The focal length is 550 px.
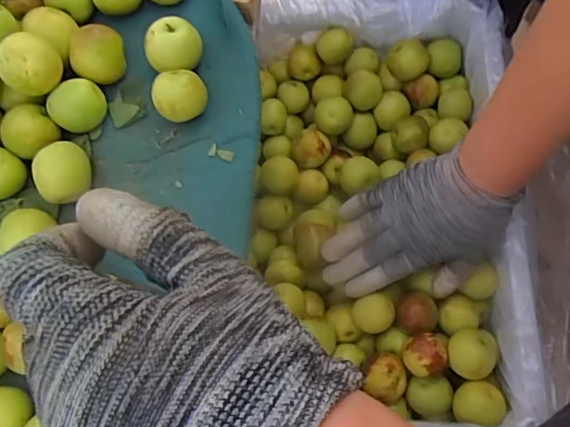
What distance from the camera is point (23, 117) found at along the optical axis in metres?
0.360

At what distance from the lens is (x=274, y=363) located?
157 mm

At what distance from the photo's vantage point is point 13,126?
0.358 metres

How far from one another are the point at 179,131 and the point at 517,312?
29.6cm

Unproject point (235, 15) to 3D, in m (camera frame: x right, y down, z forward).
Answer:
(-0.035, -0.138, 0.382)

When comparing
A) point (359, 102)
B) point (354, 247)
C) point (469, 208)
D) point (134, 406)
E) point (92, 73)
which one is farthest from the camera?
point (359, 102)

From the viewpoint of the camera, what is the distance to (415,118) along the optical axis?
1.791ft

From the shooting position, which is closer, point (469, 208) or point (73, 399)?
point (73, 399)

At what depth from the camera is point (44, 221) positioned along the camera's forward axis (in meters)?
0.350

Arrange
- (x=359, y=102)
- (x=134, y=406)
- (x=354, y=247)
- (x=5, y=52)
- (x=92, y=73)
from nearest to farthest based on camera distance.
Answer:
(x=134, y=406)
(x=5, y=52)
(x=92, y=73)
(x=354, y=247)
(x=359, y=102)

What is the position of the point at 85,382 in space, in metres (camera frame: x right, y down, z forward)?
(-0.052, 0.044, 0.145)

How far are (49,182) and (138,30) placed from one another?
0.433ft

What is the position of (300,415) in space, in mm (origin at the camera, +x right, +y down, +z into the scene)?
(4, 55, 151)

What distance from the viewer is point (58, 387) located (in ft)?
0.485

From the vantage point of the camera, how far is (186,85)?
0.357 m

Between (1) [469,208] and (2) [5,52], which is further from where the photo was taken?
(1) [469,208]

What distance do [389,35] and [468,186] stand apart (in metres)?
0.215

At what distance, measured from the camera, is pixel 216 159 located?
369 millimetres

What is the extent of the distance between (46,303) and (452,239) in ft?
1.118

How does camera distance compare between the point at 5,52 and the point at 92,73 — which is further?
the point at 92,73

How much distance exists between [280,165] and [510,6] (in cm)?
26.8

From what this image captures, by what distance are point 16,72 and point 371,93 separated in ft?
1.084

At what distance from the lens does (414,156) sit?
0.536 m
